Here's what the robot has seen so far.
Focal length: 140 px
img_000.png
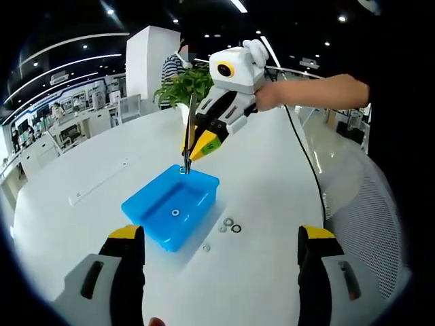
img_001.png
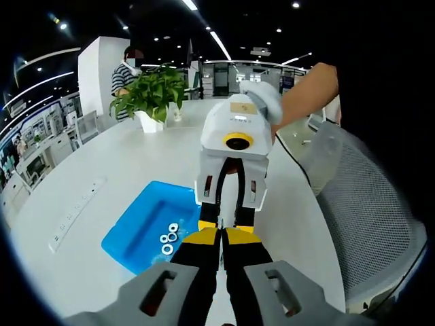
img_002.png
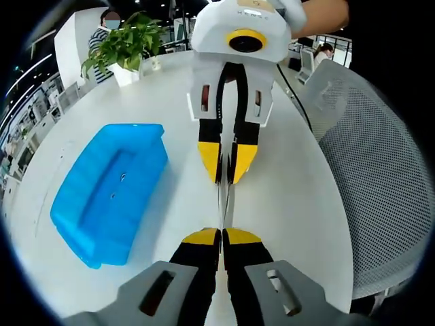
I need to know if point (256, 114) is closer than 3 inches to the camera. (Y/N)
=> N.
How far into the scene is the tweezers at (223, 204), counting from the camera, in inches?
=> The tweezers at (223, 204) sits 5.8 inches from the camera.
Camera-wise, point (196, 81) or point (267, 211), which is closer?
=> Between point (196, 81) and point (267, 211), the one closer to the camera is point (196, 81).
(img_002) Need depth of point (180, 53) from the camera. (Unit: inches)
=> The estimated depth of point (180, 53) from the camera is 43.1 inches.
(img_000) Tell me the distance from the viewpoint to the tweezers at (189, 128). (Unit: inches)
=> The range from the camera to the tweezers at (189, 128) is 8.0 inches.
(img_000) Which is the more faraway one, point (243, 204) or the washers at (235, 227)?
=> Between point (243, 204) and the washers at (235, 227), the object deeper in the scene is point (243, 204).
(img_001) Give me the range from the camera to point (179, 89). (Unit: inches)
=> Point (179, 89) lies at roughly 22.3 inches from the camera.
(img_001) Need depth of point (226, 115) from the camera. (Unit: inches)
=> Looking through the camera, point (226, 115) is about 4.7 inches away.
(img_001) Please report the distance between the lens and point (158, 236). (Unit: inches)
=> Point (158, 236) has a depth from the camera of 8.2 inches.
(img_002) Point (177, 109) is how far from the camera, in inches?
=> The distance from the camera to point (177, 109) is 10.9 inches.
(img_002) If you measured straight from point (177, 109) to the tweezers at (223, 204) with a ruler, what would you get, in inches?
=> The estimated distance from the tweezers at (223, 204) to point (177, 109) is 8.8 inches.
